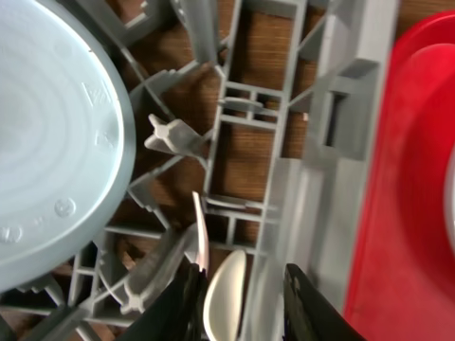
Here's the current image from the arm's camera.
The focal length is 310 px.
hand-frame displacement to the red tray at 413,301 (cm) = 10.9 to the right; 8.9 down; 6.8 forward
